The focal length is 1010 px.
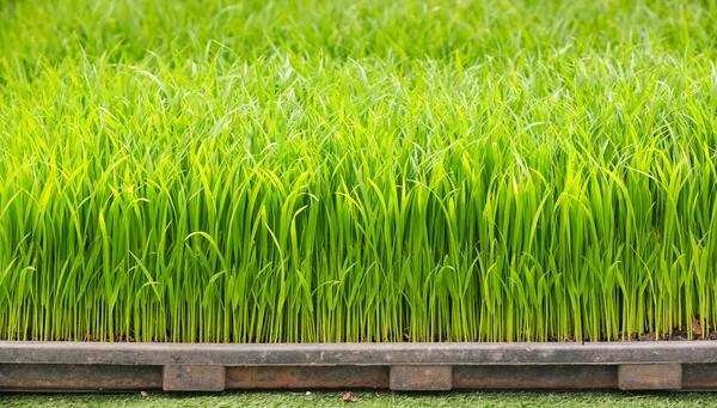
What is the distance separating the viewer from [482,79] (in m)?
3.79

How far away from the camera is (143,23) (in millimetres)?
4719

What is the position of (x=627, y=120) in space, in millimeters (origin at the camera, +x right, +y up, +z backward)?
(781, 243, -2936)

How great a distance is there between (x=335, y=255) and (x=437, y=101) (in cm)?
80

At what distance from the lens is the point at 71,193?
105 inches

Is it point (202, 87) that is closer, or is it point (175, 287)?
point (175, 287)

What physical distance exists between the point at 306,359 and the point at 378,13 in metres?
2.62

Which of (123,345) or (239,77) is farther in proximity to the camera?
(239,77)

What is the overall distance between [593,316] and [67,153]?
1.51 metres

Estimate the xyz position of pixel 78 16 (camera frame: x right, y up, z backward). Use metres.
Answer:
(-1.36, 0.91, -4.90)

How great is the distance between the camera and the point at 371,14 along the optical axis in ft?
16.0

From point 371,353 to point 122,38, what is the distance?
7.96 feet

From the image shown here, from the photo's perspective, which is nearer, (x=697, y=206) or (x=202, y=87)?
(x=697, y=206)

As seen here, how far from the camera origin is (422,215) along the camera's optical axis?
2600 mm

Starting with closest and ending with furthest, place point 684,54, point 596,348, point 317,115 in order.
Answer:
1. point 596,348
2. point 317,115
3. point 684,54

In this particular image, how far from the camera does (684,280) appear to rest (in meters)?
2.69

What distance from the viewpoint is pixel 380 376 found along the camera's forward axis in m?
2.59

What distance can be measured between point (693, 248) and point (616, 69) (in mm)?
1143

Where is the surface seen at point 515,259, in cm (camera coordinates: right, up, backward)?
(41, -14, -265)

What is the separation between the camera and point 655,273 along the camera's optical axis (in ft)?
8.86

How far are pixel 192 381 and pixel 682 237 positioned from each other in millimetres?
1340

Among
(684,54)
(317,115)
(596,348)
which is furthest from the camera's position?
(684,54)

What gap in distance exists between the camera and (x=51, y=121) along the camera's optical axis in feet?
10.7
